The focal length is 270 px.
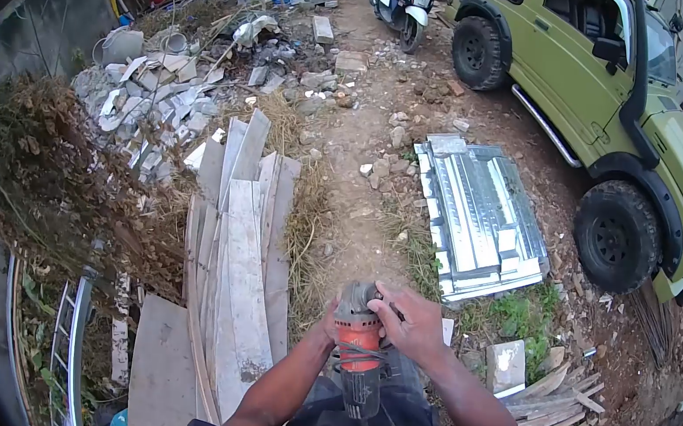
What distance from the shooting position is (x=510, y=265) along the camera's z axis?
125.8 centimetres

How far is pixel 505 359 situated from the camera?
1.002 metres

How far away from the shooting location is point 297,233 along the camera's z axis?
4.736ft

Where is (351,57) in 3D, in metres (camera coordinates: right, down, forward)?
(0.082, -1.626, 2.484)

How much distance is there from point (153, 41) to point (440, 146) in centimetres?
374.8

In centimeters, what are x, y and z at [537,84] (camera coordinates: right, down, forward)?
(139.8, -92.7, 139.9)

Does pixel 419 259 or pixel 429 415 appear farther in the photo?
pixel 419 259

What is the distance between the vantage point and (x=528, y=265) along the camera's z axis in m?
1.251

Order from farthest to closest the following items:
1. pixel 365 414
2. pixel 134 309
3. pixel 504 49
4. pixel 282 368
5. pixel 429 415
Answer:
1. pixel 504 49
2. pixel 134 309
3. pixel 429 415
4. pixel 282 368
5. pixel 365 414

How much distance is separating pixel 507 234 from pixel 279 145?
1.612 m

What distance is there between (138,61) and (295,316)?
276.4 centimetres

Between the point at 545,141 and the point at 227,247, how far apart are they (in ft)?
8.438

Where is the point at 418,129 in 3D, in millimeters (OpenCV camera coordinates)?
(555, -606, 1832)

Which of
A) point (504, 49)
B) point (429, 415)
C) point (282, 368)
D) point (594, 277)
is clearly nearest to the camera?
point (282, 368)

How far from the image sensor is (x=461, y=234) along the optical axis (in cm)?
135.8

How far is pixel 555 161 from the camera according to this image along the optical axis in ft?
5.448

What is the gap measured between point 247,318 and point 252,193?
69.0 cm

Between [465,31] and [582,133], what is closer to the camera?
[582,133]

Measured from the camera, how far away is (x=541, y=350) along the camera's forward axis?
99.5cm

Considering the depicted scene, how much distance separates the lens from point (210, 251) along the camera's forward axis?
1323 mm

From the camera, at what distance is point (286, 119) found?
196.2 cm

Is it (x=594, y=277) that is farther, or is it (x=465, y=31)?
(x=465, y=31)

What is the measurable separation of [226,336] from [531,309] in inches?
66.28
